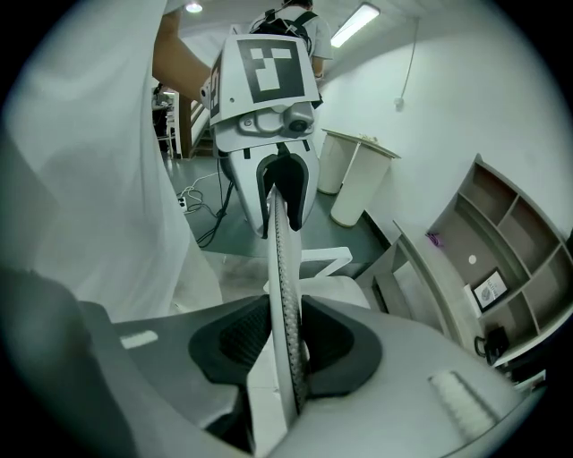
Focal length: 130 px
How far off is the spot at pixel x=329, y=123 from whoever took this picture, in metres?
2.504 metres.
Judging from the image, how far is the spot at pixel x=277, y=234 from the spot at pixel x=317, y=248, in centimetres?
91.4 centimetres.
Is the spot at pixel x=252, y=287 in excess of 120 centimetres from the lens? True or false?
False.
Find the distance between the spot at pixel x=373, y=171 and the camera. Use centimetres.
91.1 centimetres.
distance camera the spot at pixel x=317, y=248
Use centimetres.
100.3 centimetres.
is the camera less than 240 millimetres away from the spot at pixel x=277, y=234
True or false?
True.
